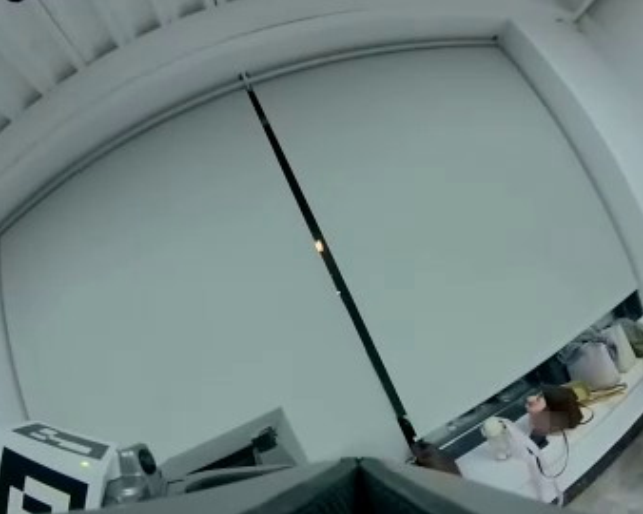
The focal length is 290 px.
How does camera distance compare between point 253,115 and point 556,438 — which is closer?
point 556,438

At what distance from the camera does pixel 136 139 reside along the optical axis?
4.729ft

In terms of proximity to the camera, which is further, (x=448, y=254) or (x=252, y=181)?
(x=252, y=181)

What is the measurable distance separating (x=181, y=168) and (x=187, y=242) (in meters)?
0.395

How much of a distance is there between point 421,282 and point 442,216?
349 mm

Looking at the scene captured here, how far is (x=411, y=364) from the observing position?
1092 millimetres

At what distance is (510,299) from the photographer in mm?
1176

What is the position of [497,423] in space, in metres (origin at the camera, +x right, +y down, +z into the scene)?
(0.723, 0.666, 0.912)

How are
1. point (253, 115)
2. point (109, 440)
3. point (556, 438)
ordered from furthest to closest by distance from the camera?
point (253, 115)
point (109, 440)
point (556, 438)

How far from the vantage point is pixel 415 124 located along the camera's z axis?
1.451m

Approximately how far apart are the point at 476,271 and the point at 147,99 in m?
1.831

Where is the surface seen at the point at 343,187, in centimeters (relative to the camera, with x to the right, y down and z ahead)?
(9.6, -31.9, 132.8)

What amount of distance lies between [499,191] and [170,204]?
5.320 ft

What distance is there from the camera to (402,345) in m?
1.117

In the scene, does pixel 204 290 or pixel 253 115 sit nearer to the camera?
pixel 204 290

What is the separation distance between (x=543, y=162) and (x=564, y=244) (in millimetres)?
520

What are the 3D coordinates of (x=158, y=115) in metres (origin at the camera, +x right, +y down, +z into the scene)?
(-0.866, -0.777, 1.440)

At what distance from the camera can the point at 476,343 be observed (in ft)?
3.660

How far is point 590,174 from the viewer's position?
1421 mm

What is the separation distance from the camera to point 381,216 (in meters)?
1.288

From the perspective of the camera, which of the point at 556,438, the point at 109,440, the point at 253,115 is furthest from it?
the point at 253,115

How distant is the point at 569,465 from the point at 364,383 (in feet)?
3.256

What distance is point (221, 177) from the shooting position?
135.9cm
